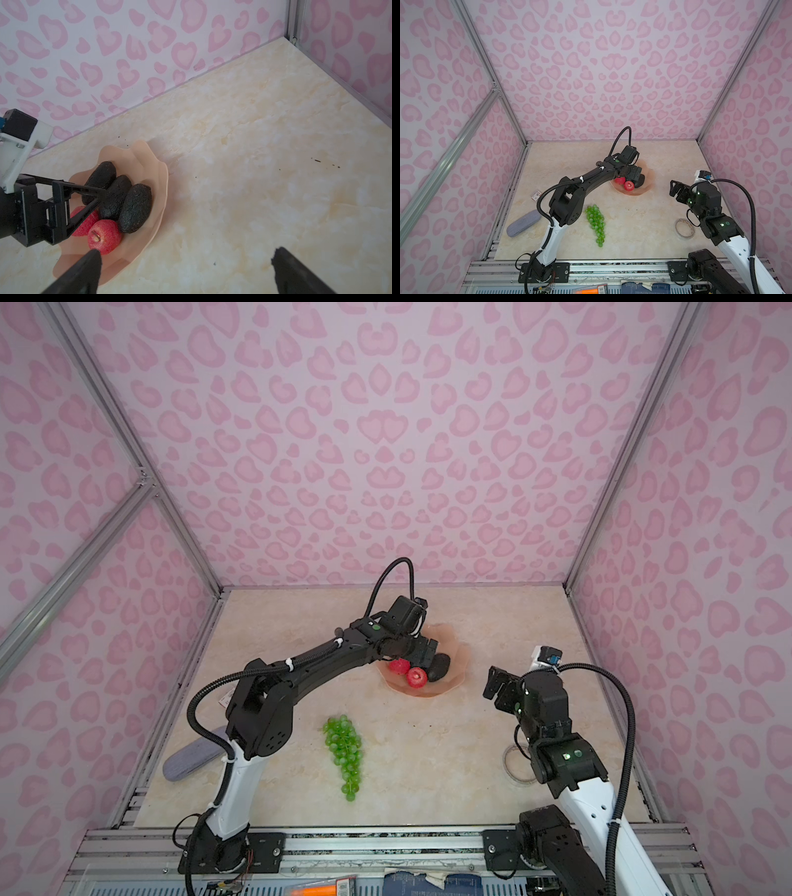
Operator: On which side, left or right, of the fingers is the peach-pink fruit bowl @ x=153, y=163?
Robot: left
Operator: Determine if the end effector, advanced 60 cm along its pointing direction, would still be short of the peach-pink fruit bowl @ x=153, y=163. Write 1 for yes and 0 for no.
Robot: 0
